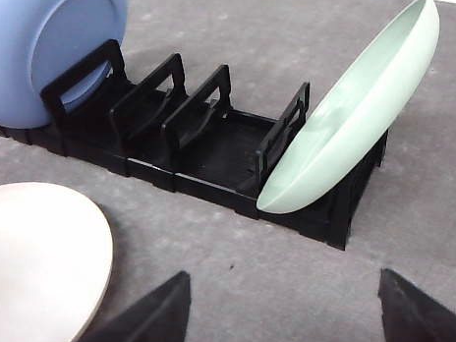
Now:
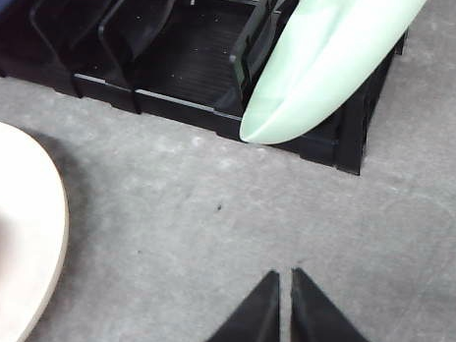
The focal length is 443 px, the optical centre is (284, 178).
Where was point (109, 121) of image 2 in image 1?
[149, 196]
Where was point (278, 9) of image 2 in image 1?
[290, 126]
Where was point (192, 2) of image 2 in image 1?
[224, 116]
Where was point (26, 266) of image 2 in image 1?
[67, 301]
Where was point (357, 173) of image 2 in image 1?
[342, 249]
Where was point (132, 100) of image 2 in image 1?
[170, 181]
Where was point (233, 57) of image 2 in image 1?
[258, 152]
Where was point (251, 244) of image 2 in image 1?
[255, 296]
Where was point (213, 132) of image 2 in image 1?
[232, 209]
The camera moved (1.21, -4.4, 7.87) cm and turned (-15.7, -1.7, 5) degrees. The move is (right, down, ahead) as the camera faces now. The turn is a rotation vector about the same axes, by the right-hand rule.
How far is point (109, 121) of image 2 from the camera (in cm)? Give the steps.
Match in image 1: (149, 196)
Lens distortion: small
Corrected for the turn = (149, 196) rotated by (15.7, 1.7, -5) degrees = (157, 85)
Parallax in x = 157 - 109 = 48 px
Pixels from centre = 157 - 284 = -127 px
Depth = (focal length · move right - pixels from centre · move ahead) / parallax = (443 · 1.21 - (-127) · 7.87) / 48 = (536.03 - (-999.49)) / 48 = 1535.52 / 48 = 32.0 cm
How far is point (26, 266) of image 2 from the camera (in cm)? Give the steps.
Match in image 1: (67, 301)
Lens distortion: small
Corrected for the turn = (67, 301) rotated by (15.7, 1.7, -5) degrees = (97, 193)
Parallax in y = 193 - 266 = -73 px
Pixels from centre = 193 - 178 = 15 px
Depth = (focal length · move down - pixels from centre · move ahead) / parallax = (443 · (-4.4) - 15 · 7.87) / (-73) = (-1949.2 - 118.05) / (-73) = -2067.25 / (-73) = 28.3 cm
